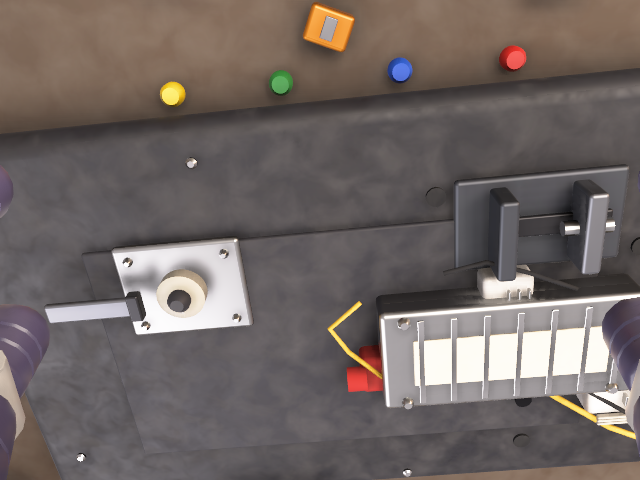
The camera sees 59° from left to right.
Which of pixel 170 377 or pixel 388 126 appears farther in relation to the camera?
pixel 170 377

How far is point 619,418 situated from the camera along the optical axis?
2.468 feet

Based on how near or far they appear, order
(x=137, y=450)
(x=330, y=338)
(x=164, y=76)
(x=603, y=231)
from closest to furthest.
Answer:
(x=603, y=231) → (x=164, y=76) → (x=330, y=338) → (x=137, y=450)

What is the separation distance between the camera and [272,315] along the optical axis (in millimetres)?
736

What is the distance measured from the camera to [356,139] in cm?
64.2

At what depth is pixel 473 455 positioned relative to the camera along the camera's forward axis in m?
0.853

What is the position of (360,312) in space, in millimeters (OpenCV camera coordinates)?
(53, 94, 734)

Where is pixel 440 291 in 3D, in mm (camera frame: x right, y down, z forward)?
(152, 65, 715)

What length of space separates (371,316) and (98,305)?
340 mm

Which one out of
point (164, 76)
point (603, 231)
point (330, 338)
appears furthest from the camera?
point (330, 338)

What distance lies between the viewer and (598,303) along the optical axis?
0.670 m

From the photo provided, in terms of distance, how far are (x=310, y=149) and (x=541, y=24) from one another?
0.298 m

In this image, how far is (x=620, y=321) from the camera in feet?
0.664

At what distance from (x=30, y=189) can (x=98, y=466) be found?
453 mm

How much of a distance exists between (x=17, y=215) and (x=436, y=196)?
19.87 inches

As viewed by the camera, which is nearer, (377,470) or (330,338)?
(330,338)

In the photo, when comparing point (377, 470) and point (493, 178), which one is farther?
point (377, 470)

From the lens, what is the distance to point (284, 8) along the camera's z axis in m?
0.637

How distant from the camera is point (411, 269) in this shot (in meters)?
0.705

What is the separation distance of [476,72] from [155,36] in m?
0.376

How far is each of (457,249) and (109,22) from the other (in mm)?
485

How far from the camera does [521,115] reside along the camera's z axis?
629 mm

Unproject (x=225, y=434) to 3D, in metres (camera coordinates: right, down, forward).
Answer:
(-0.138, 0.284, 0.827)
